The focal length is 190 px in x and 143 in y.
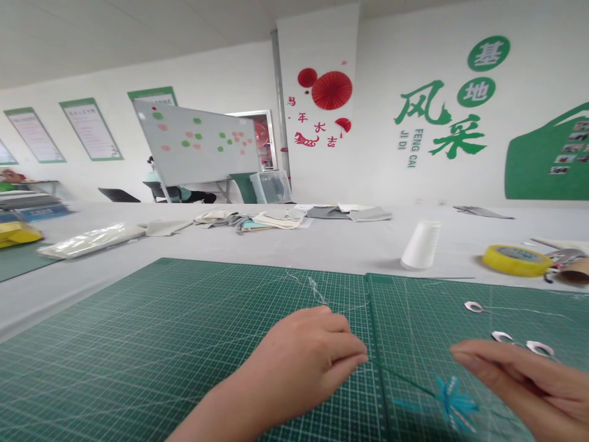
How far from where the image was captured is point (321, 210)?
100.9 cm

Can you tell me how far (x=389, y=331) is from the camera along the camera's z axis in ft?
1.017

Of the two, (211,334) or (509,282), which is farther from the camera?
(509,282)

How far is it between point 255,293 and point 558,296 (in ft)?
2.094

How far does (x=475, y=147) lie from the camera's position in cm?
244.6

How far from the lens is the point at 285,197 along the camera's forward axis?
2.927 meters

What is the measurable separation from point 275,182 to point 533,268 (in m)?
2.682

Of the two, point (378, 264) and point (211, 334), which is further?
point (378, 264)

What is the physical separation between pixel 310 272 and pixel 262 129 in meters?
3.466

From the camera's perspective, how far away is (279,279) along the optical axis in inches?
18.59

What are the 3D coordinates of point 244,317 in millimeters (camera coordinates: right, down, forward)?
(-94, 239, 366)

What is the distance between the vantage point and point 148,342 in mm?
337

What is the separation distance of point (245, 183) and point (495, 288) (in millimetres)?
2676

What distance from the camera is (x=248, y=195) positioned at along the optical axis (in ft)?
9.026

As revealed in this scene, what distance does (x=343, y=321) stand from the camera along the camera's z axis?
0.650 ft

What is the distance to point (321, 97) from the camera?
2.197 meters

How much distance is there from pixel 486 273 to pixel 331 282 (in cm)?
39.4

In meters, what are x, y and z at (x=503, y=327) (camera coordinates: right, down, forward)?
(0.355, 0.238, 0.302)

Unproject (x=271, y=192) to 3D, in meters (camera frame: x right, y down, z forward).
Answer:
(-0.324, -0.553, 2.805)

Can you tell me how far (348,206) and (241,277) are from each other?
0.723 m
